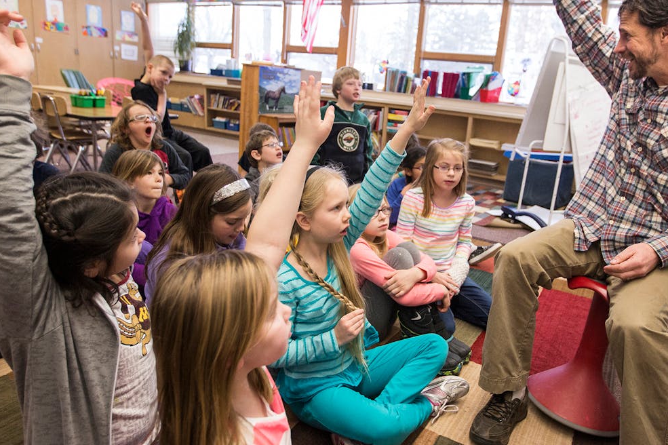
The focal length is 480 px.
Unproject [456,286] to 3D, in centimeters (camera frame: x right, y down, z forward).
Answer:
(53, 27, 205)

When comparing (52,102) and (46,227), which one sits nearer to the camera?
(46,227)

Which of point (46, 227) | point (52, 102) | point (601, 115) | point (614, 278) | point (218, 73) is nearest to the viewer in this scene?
point (46, 227)

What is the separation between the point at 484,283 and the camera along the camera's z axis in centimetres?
284

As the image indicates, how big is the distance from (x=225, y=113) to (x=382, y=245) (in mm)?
7011

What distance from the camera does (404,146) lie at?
1338mm

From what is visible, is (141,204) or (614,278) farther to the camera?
(141,204)

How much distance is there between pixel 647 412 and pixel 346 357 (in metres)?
0.79

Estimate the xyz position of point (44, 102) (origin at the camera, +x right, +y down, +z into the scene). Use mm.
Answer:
(-2770, -1152, 4776)

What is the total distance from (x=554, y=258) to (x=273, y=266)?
0.95 meters

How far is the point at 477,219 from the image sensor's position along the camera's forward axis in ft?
13.7

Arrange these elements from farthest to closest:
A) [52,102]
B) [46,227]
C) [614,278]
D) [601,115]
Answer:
1. [52,102]
2. [601,115]
3. [614,278]
4. [46,227]

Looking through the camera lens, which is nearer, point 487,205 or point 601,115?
point 601,115

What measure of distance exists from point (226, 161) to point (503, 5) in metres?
3.90

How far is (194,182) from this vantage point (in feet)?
5.15

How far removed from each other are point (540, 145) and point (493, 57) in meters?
2.38

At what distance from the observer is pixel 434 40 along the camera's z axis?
21.4 ft

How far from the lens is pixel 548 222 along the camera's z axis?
12.7 feet

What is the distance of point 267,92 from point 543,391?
3.52m

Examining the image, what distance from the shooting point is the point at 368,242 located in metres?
2.03

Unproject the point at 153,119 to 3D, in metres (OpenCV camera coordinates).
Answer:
(-0.97, -0.56, 2.67)

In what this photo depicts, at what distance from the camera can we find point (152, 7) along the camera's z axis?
9221mm

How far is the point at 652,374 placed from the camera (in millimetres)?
1199
